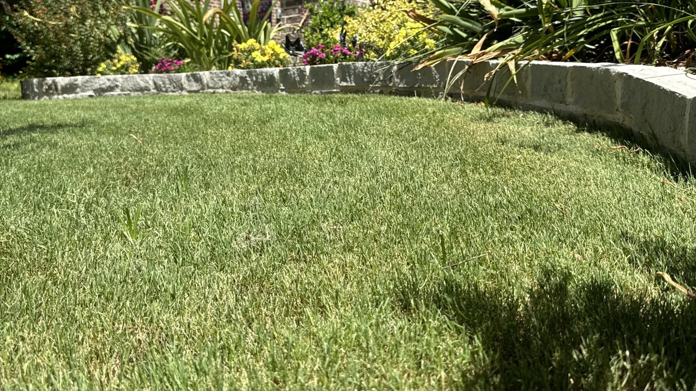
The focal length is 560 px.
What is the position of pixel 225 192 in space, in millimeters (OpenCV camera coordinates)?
(-603, -15, 2750)

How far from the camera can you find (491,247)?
6.33 feet

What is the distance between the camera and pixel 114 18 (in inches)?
391

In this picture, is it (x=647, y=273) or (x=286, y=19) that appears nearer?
(x=647, y=273)

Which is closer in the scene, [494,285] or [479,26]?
[494,285]

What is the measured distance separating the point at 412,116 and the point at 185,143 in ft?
6.30

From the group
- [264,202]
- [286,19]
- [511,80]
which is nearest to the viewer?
[264,202]

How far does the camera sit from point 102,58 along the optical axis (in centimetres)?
1001

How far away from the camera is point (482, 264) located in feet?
5.94

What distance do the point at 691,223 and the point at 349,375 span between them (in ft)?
4.95

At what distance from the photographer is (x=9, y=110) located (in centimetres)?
679

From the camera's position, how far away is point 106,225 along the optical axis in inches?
91.9

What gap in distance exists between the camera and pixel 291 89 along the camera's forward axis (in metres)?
8.06

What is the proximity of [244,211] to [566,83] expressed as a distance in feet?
9.92

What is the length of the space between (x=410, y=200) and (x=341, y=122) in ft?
7.38

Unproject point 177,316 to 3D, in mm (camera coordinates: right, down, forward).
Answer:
(-479, 343, 1571)

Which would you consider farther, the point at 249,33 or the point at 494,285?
the point at 249,33

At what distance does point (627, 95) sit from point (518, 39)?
1941mm

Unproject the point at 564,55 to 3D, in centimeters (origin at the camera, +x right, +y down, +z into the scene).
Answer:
(189, -122, 486)

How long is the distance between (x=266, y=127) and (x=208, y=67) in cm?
552

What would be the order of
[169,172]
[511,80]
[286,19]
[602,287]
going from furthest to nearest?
[286,19]
[511,80]
[169,172]
[602,287]

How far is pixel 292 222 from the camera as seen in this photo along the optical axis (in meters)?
2.29

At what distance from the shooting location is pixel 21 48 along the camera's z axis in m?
11.1
